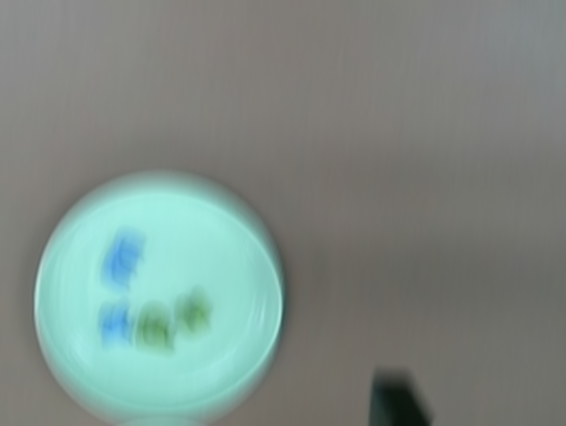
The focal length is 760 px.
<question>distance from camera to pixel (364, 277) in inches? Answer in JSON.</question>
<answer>{"value_in": 26}</answer>
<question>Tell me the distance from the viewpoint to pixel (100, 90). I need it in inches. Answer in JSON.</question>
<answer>{"value_in": 23}</answer>
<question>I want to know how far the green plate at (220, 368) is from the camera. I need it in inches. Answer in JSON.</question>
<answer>{"value_in": 25}</answer>
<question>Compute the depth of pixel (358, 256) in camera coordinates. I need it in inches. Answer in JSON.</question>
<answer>{"value_in": 26}</answer>
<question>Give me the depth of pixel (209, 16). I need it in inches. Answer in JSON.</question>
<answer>{"value_in": 23}</answer>
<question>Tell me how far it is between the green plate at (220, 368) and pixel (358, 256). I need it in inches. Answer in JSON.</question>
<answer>{"value_in": 6}</answer>
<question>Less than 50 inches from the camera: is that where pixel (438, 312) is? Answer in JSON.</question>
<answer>{"value": true}</answer>
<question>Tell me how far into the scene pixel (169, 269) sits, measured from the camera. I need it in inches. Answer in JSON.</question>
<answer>{"value_in": 25}</answer>
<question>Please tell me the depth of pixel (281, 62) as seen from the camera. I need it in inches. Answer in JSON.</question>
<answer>{"value_in": 24}</answer>
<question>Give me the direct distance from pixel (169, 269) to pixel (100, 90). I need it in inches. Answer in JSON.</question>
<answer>{"value_in": 6}</answer>
